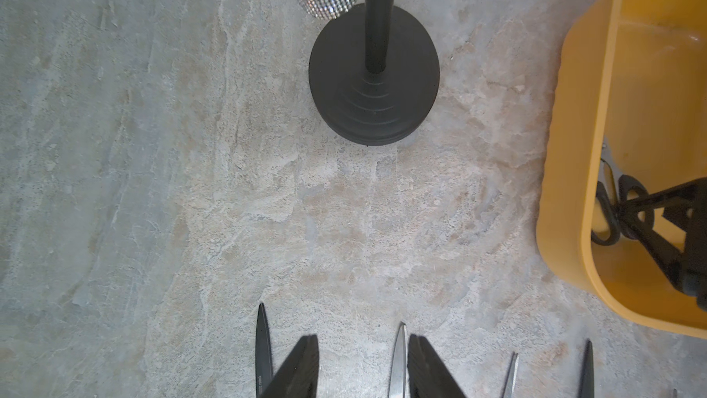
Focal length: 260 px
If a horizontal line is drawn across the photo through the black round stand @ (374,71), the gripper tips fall below it.
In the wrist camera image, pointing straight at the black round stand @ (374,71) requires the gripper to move up.
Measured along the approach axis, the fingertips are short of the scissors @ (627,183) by 13.4 cm.
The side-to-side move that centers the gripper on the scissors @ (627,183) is 21.5 cm to the right.
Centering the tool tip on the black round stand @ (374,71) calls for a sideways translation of 0.4 cm to the right.
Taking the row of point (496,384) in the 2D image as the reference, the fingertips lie above it.
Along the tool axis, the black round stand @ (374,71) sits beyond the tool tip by 15.9 cm.
